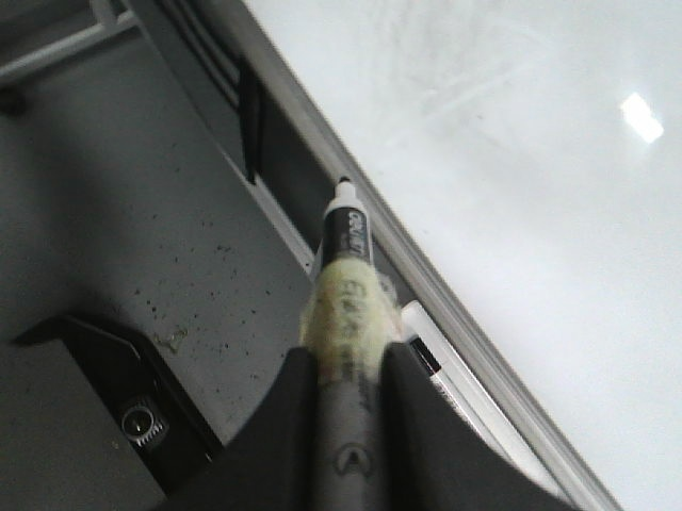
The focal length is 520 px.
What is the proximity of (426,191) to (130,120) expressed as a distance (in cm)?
109.8

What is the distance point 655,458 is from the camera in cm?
25.1

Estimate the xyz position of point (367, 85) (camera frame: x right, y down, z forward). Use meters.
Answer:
(0.012, -0.087, 0.288)

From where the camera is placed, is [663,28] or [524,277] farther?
[524,277]

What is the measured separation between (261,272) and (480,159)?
911 mm

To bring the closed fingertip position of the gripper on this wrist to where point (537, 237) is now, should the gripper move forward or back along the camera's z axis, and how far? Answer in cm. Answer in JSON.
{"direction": "forward", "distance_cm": 13.9}

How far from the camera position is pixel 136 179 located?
1.17m

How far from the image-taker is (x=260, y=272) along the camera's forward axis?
1132 millimetres

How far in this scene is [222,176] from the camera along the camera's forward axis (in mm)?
1188

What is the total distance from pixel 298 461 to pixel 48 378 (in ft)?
2.59

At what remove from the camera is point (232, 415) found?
1.04m

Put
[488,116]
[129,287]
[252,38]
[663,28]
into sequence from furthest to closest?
[129,287]
[252,38]
[488,116]
[663,28]

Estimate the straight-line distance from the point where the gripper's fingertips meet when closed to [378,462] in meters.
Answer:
0.03

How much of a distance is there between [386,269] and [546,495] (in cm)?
25.7

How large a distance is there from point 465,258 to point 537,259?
0.121 ft

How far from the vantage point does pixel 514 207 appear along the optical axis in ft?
0.85

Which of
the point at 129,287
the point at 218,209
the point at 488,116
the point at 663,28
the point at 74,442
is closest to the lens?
the point at 663,28

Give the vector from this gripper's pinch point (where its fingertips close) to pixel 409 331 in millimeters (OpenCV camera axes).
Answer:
(54, 42, 327)

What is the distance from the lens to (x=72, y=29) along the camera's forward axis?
119.8 cm

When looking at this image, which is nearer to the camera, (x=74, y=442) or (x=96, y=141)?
(x=74, y=442)

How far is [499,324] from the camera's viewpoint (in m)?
0.28

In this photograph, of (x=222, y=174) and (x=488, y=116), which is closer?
(x=488, y=116)

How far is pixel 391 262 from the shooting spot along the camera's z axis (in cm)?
30.1

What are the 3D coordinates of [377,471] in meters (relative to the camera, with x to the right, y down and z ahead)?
(0.005, 0.038, 0.089)

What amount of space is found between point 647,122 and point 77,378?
0.84 metres

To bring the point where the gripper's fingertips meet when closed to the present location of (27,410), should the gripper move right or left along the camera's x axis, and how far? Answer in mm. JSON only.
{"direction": "left", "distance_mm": 397}

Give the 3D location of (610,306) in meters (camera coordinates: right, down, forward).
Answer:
(0.124, 0.029, 0.246)
